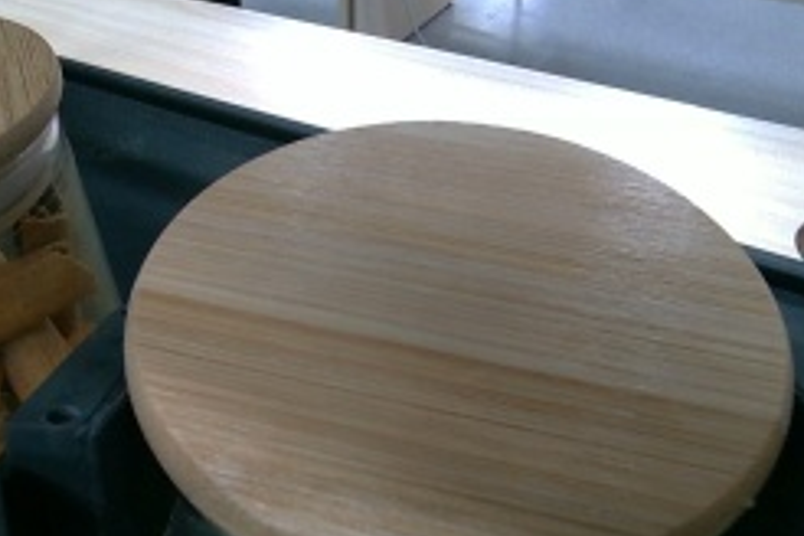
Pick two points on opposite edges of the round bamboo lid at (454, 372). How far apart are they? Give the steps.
Actual size ≈ 6.2 cm
Edges: (129, 372), (789, 372)
Size in pixels = 789 - 129 = 660 px
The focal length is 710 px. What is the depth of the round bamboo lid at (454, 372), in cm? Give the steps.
Depth = focal length · actual size / size in pixels = 710 · 6.2 / 660 = 6.7 cm
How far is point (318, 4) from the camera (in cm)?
200.5
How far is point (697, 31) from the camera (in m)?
2.055
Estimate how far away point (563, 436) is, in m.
0.061
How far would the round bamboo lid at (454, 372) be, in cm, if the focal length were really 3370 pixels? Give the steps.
Depth = focal length · actual size / size in pixels = 3370 · 6.2 / 660 = 31.7 cm
